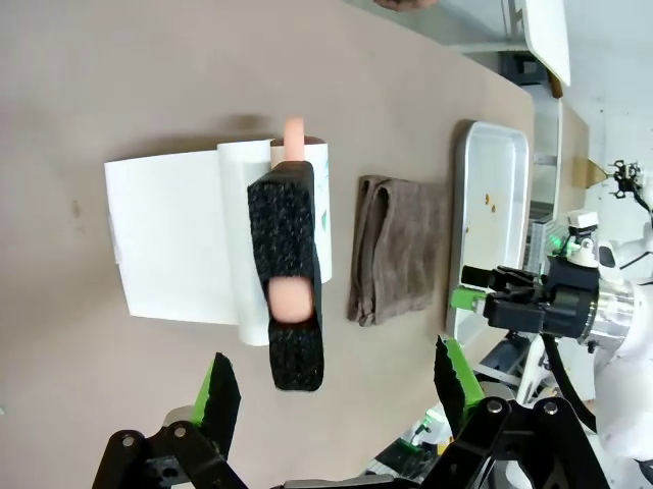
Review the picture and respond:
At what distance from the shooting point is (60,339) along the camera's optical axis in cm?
19.1

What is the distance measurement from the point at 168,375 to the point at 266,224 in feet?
0.657

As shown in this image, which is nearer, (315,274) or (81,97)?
(315,274)

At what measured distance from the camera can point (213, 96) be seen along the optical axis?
0.235 metres

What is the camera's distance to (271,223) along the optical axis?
0.383ft

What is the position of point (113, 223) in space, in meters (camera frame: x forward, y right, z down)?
(0.204, -0.139, -0.026)

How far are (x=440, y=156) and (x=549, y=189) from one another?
304.1cm

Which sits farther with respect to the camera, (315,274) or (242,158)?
(242,158)

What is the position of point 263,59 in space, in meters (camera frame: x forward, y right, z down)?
(0.254, -0.054, -0.160)

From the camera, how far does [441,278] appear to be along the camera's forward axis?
1.758 ft

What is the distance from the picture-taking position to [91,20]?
15.6 centimetres

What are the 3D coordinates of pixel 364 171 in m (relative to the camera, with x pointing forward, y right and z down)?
(0.365, 0.032, -0.094)

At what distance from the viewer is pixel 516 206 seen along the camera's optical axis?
719 millimetres

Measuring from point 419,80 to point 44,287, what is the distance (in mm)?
432

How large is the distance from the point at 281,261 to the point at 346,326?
11.25 inches

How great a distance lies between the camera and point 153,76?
0.200 metres

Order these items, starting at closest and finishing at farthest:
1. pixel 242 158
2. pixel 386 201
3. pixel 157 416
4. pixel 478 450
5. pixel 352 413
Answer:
pixel 478 450 → pixel 242 158 → pixel 157 416 → pixel 386 201 → pixel 352 413

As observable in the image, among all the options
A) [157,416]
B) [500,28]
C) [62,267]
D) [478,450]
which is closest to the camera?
[478,450]

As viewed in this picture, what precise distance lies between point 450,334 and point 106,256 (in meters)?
0.516

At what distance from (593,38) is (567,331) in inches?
156.96

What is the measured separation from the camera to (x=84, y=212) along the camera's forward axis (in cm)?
19.0

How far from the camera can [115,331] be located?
0.722 ft

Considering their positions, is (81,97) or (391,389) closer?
(81,97)
